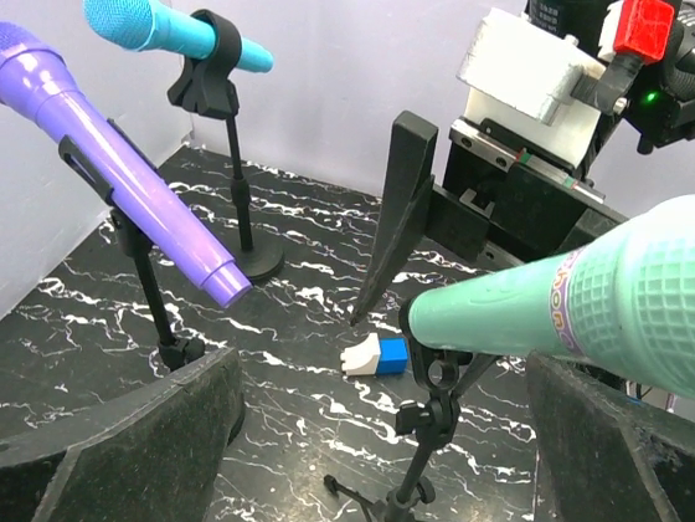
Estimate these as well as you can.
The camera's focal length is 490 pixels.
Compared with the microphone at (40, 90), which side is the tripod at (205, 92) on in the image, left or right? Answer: right
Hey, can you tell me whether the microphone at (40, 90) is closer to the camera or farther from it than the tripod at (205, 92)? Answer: closer
